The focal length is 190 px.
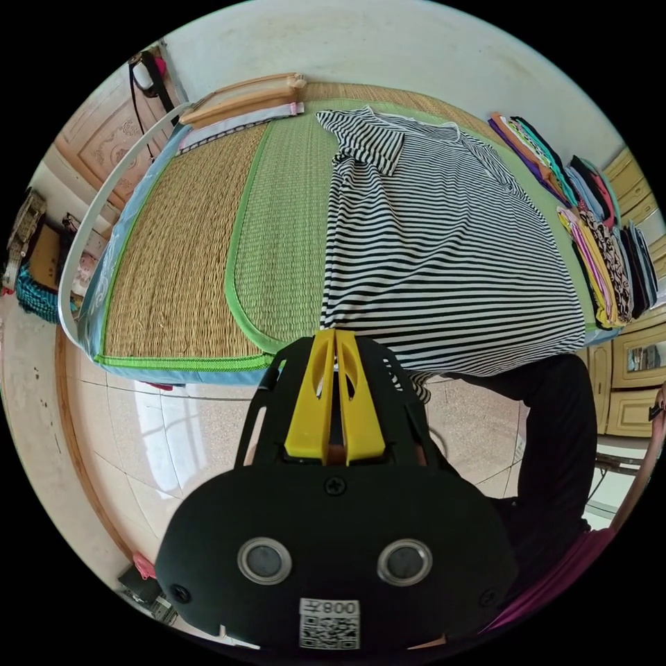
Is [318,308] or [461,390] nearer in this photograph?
[318,308]

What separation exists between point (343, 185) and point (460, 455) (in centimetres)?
137.3

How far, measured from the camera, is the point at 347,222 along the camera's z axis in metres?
0.28

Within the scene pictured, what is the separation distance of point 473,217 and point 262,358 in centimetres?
49.5

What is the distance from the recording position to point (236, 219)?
0.936 feet

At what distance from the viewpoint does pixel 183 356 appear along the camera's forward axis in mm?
248

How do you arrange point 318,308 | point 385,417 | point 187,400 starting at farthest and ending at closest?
point 187,400 → point 318,308 → point 385,417

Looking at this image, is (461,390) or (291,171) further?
(461,390)

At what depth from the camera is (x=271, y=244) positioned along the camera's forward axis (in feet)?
0.91

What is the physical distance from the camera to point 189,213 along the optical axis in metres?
0.29

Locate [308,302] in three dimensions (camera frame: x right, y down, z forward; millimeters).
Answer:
(-38, -50, 262)

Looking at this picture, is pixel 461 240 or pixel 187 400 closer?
pixel 461 240

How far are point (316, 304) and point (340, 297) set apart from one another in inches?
1.35

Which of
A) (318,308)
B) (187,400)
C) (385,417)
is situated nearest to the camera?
(385,417)

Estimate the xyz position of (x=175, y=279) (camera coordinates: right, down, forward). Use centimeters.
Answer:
(-28.4, -10.5, 26.6)

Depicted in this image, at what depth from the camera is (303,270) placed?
271mm

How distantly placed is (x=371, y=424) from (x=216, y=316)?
0.28 m

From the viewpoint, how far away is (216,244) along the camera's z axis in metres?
0.28

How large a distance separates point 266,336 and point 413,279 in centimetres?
22.5

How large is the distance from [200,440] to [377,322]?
1159 mm

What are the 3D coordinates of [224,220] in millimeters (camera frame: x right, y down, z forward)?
(-207, -217, 287)

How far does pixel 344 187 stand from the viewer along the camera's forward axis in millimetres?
290

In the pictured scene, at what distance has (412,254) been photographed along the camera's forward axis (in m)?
0.28
